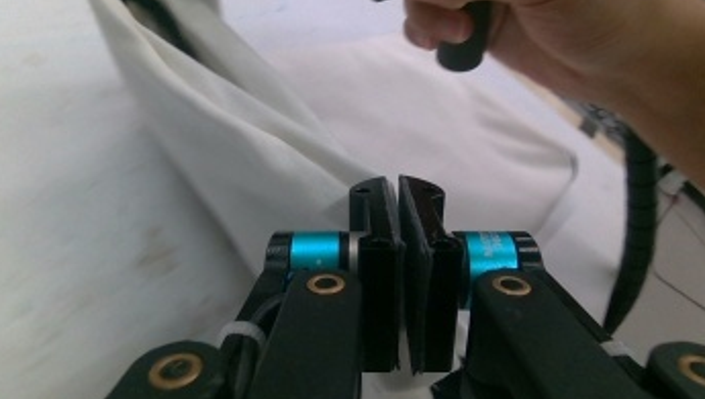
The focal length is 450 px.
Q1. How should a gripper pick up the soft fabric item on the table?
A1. Pinch a fold or edge of the fabric between the fingers and lift it slowly.

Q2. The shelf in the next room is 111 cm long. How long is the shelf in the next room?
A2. 111 cm

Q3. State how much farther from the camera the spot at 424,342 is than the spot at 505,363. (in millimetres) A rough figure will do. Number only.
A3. 22

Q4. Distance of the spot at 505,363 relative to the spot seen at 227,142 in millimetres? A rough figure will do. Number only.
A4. 108

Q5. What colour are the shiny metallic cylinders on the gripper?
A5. Bright blue

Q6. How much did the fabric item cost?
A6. Can't tell from the photo

